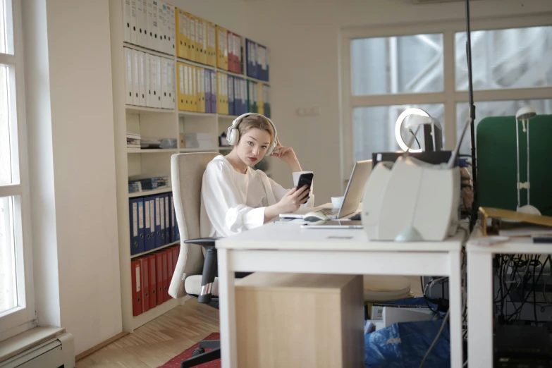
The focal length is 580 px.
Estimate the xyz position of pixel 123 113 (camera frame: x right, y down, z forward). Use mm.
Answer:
(-870, -399, 3318)

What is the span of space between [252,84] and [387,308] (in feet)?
9.79

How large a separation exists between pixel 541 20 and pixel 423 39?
100cm

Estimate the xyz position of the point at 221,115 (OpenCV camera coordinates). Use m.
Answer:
(-0.42, -0.52, 4.49)

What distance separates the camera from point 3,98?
270 centimetres

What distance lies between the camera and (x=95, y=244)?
309 centimetres

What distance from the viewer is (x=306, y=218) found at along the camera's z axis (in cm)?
204

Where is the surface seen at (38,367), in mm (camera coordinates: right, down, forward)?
(-1069, 826, 2625)

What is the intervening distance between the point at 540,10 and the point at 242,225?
3899mm

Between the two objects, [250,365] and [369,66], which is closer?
[250,365]

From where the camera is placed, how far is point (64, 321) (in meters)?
2.86

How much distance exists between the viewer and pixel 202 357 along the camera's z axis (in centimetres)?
254

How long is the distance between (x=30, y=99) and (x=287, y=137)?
9.95ft

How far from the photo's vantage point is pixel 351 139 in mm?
5539

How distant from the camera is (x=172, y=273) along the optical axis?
149 inches

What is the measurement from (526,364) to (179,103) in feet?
9.36

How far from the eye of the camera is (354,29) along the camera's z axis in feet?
17.7

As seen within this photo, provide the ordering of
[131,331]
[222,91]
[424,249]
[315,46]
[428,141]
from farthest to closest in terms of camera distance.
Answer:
[315,46] > [222,91] > [131,331] > [428,141] > [424,249]

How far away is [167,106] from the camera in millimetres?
3795

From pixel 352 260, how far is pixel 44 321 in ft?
6.15

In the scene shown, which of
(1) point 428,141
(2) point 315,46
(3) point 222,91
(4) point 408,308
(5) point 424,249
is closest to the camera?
(5) point 424,249

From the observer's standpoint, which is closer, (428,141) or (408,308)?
(428,141)

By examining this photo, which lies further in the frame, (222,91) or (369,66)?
(369,66)
